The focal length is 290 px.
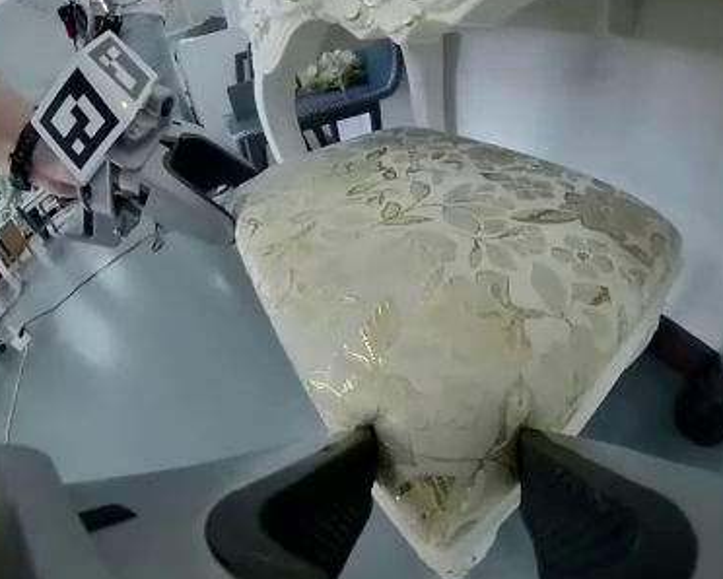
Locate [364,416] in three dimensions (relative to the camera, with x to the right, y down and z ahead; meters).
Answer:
(0.000, 0.048, 0.107)

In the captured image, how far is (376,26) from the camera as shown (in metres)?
0.141

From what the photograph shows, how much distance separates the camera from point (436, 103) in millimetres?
620

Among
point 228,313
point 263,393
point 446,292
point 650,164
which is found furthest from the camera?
point 228,313

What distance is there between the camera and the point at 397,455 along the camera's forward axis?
101mm

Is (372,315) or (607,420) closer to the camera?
(372,315)

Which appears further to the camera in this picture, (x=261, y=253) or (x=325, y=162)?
(x=325, y=162)

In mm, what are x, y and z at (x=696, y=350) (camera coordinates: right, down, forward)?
(593, 121, 304)

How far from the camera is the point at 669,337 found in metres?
0.355

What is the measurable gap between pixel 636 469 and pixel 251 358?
29.55 inches

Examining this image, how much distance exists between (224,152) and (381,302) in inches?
10.66

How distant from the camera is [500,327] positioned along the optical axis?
0.102 meters

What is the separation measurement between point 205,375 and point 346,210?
708 millimetres

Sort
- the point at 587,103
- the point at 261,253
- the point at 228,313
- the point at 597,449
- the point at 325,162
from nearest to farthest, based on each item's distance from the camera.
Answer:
the point at 597,449
the point at 261,253
the point at 325,162
the point at 587,103
the point at 228,313

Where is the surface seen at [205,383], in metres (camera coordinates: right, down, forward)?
(-0.382, 0.220, 0.688)

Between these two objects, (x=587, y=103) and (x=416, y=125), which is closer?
(x=587, y=103)

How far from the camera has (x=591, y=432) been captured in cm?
36.9

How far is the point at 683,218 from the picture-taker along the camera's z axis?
26.8 cm

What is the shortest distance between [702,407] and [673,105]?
49.5 cm

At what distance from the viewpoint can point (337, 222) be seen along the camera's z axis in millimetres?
158

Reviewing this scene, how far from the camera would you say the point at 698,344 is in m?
0.300

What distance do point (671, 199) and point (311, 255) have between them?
51.7 centimetres

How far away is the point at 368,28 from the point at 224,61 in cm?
149.0
